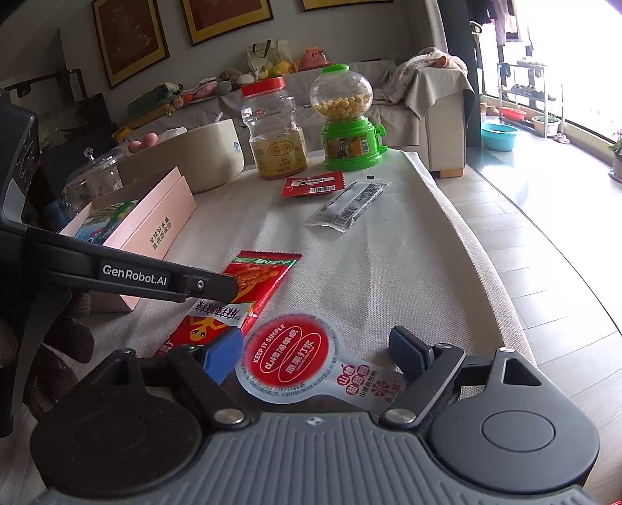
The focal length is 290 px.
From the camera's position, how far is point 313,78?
5.684 ft

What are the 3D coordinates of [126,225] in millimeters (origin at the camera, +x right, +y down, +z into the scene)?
(-187, -37, 243)

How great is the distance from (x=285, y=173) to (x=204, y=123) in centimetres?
191.5

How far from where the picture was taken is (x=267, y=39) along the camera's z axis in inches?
66.47

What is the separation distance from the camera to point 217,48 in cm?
171.8

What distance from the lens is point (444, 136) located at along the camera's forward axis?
1.369 metres

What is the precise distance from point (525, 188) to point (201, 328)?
5.811 ft

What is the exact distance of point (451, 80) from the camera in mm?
1155

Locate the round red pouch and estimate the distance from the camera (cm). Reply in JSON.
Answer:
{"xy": [290, 356], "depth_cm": 14.7}

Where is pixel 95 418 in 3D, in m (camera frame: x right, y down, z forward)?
(-0.048, 0.034, 0.043)

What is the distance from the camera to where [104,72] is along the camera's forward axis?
66.97 inches

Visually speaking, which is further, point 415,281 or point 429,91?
point 429,91

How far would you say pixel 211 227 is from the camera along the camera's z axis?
12.93 inches

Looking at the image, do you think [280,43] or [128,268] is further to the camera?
[280,43]

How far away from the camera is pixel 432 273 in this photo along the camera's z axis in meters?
0.195

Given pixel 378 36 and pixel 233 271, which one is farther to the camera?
pixel 378 36

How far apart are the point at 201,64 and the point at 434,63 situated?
1.745m

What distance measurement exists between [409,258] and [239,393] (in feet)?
0.502
